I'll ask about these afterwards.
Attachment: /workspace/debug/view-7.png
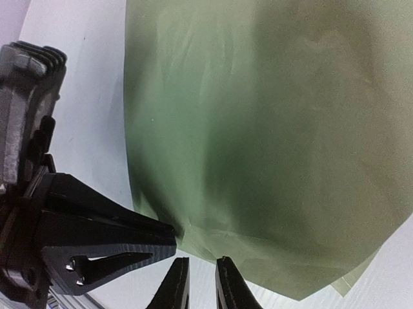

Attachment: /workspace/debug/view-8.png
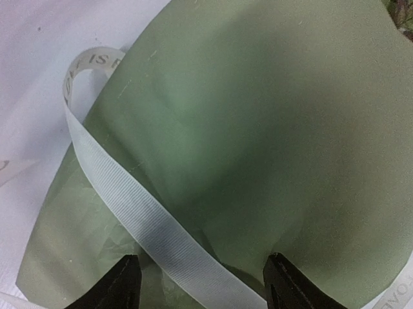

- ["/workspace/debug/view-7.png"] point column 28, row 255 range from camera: 7cm
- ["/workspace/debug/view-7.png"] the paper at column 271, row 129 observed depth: 12cm
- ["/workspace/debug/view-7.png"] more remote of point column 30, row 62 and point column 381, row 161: point column 381, row 161
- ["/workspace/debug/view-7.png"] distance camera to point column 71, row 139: 22cm
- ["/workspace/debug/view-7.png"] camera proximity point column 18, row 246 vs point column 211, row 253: point column 18, row 246
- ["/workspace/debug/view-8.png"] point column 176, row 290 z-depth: 9cm
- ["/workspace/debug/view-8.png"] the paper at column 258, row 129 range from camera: 9cm
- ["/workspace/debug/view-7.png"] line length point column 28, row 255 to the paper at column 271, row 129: 14cm
